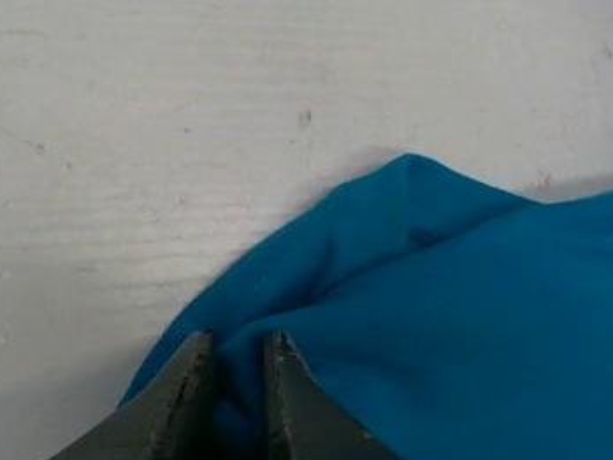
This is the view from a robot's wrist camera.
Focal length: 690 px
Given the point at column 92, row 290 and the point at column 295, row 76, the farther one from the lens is the point at column 295, row 76.
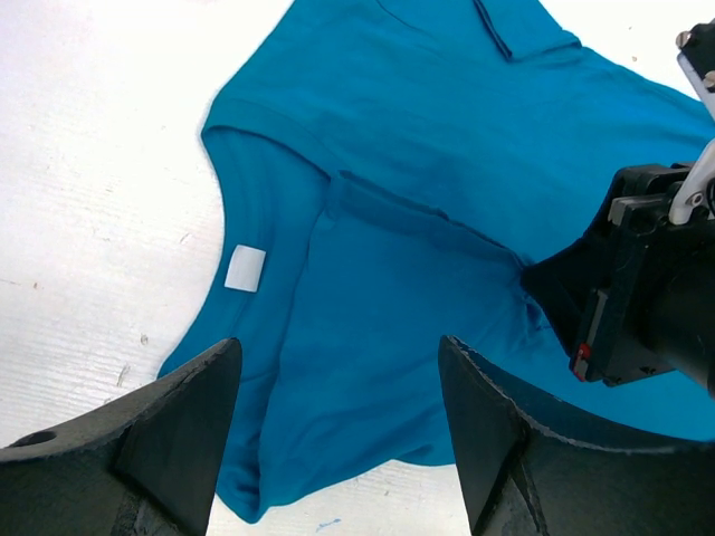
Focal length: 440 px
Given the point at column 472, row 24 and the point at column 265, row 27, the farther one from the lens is the point at column 472, row 24.
